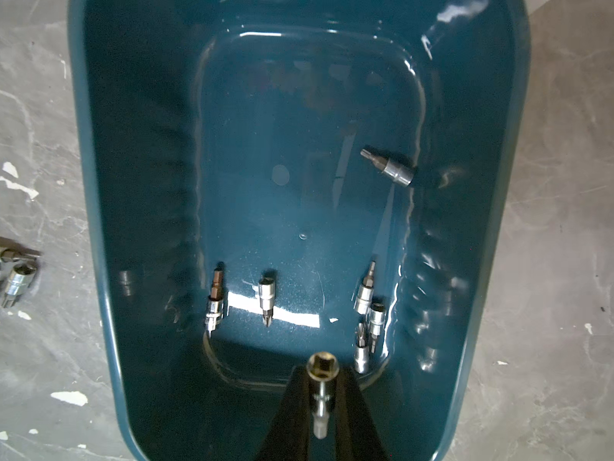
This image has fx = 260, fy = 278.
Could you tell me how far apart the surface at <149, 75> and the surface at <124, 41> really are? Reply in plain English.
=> Looks like 0.017m.
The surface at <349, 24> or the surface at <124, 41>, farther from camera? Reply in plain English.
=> That would be the surface at <349, 24>.
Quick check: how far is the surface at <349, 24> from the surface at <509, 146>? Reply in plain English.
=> That's roughly 0.099m.
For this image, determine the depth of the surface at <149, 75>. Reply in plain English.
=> It's about 0.125m away.
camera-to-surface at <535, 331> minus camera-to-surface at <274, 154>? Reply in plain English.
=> Something like 0.026m.
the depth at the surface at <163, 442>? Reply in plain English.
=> 0.143m.
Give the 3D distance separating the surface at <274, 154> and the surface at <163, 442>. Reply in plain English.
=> Roughly 0.162m in a straight line.
